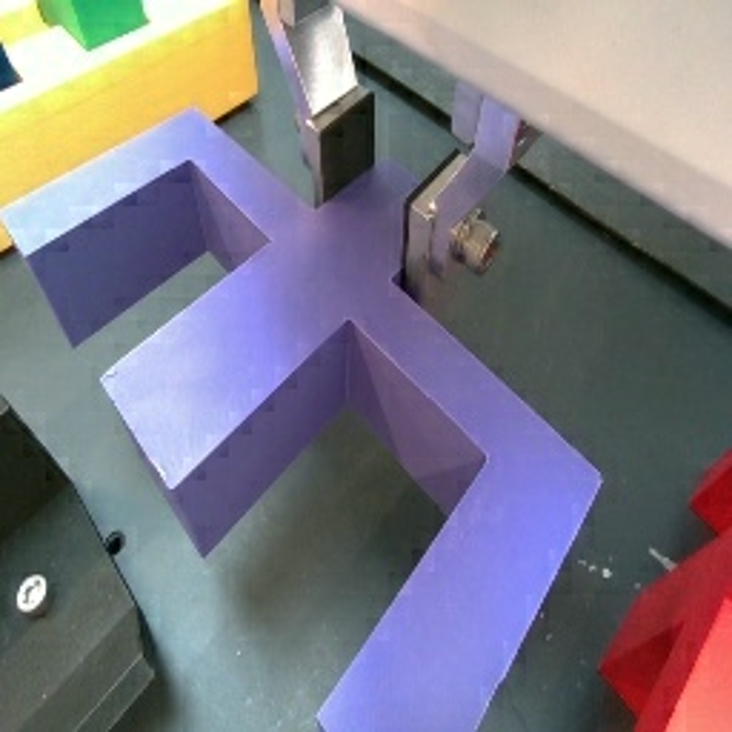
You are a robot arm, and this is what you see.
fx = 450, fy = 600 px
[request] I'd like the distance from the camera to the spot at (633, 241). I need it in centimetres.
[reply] 25.1 centimetres
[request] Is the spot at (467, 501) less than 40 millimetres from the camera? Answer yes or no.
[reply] no
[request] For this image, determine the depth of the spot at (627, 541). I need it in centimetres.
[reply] 18.1 centimetres
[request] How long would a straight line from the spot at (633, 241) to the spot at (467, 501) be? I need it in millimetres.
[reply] 217 millimetres
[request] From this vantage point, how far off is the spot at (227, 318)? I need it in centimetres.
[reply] 11.8 centimetres
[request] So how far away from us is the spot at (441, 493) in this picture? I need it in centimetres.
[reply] 12.5 centimetres
